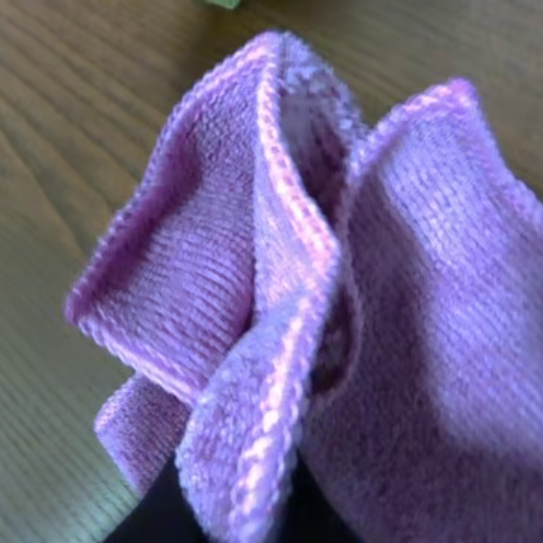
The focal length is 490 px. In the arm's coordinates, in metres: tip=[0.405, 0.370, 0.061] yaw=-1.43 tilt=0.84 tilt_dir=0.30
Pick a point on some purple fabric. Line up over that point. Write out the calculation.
Purple fabric: at (489, 404)
Spot straight below the gripper: (268, 458)
Error right in the picture ~ 0.061 m
Error up in the picture ~ 0.013 m
Picture right, in the arm's axes = (cos(yaw), sin(yaw)) = (cos(-1.43), sin(-1.43)) = (0.140, -0.990)
Picture up, in the arm's axes = (-sin(yaw), cos(yaw)) = (0.990, 0.140)
Move = error right * picture right + error up * picture up = 0.061 * (0.140, -0.990) + 0.013 * (0.990, 0.140) = (0.021, -0.059) m
Goal = tip + move = (0.405, 0.370) + (0.021, -0.059) = (0.426, 0.311) m
Length of the move = sqrt(0.021**2 + (-0.059)**2) = 0.063 m
Already lined up (within 0.02 m)? 0.063 >= 0.02, so no
